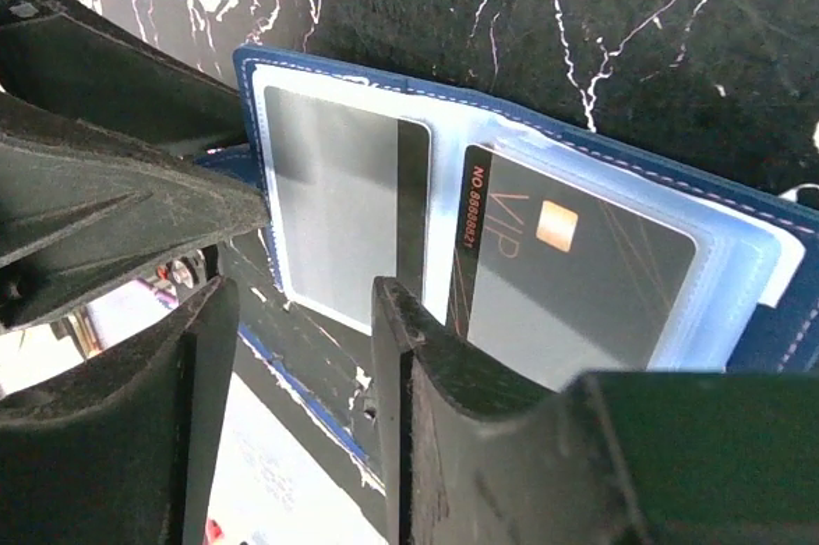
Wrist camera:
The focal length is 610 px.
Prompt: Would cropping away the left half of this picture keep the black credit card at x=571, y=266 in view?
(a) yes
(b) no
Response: (a) yes

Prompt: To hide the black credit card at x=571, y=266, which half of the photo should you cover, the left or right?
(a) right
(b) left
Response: (a) right

